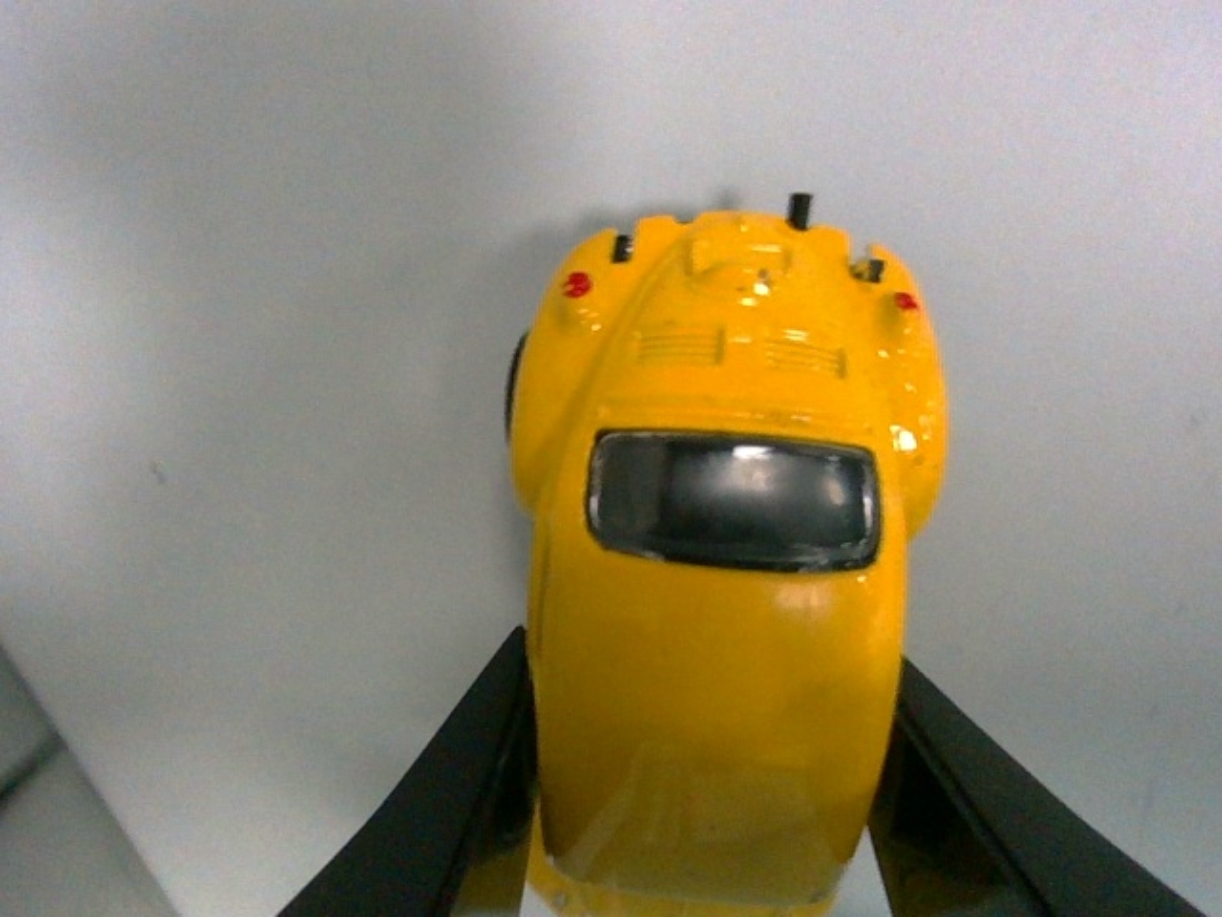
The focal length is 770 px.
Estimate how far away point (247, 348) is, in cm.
11.8
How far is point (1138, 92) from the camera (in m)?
0.086
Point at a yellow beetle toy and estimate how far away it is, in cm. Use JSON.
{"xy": [716, 629], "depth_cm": 6.7}
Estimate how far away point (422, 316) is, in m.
0.110
